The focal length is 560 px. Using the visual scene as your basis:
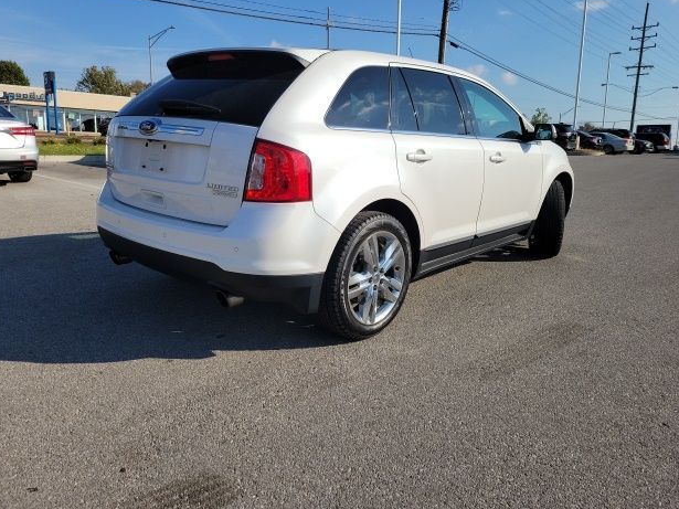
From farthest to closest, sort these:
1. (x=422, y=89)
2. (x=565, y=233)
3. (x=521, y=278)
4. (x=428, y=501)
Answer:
(x=565, y=233), (x=521, y=278), (x=422, y=89), (x=428, y=501)

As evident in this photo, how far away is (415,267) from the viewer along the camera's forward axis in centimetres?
395

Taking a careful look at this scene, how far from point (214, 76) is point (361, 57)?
0.93 metres

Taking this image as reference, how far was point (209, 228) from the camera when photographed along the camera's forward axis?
3.07 metres

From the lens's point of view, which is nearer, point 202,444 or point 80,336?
point 202,444

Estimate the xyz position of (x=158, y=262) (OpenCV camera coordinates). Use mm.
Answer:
(-1068, 46, 3299)

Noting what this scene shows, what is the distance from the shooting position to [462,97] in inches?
172

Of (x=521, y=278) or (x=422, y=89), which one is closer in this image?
(x=422, y=89)

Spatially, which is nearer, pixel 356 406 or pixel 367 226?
pixel 356 406

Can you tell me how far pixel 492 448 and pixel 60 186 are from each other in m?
10.4

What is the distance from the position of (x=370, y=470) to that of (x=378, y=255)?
156 centimetres

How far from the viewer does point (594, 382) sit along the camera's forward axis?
306 cm

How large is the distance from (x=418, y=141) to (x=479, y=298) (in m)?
1.46

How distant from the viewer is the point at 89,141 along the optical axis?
2623 centimetres

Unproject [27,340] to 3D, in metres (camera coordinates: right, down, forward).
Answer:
(-1.89, 0.52, 3.38)

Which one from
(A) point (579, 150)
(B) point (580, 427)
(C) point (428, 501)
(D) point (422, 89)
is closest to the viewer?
(C) point (428, 501)

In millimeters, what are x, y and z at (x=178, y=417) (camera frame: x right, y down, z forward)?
(-756, 767, 2623)

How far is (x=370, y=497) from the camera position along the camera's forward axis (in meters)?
2.11

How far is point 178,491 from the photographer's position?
2.12 meters

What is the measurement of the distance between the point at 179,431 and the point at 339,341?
126 cm

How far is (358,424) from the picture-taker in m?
2.60

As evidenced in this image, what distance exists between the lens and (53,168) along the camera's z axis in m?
14.8

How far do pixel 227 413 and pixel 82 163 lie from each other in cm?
1572
